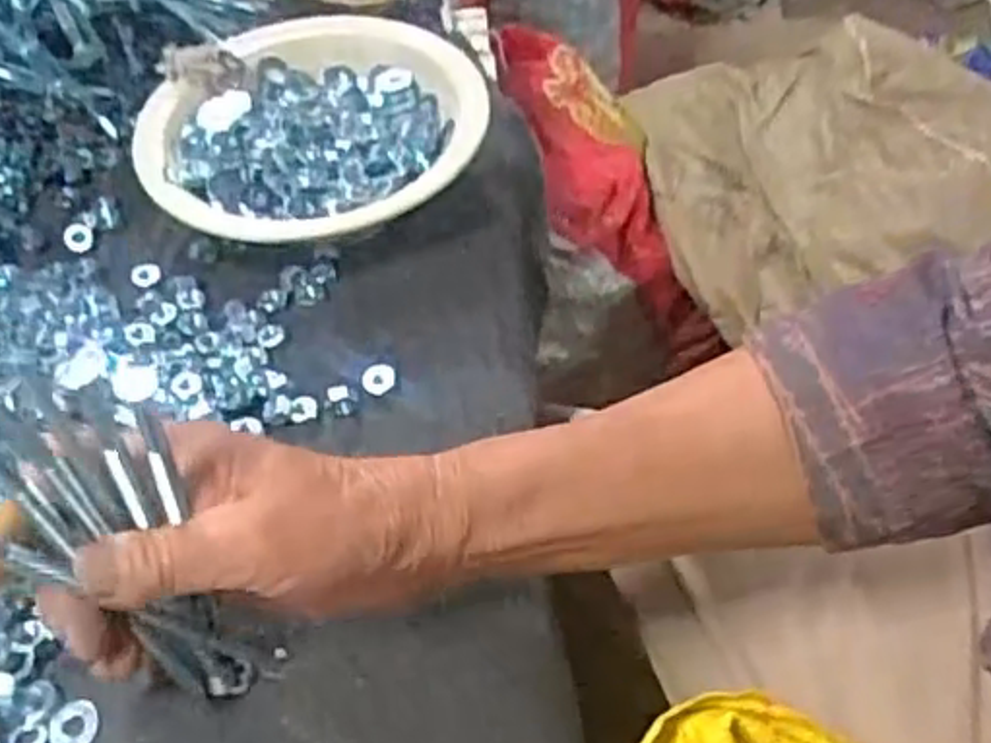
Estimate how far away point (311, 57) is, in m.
0.528
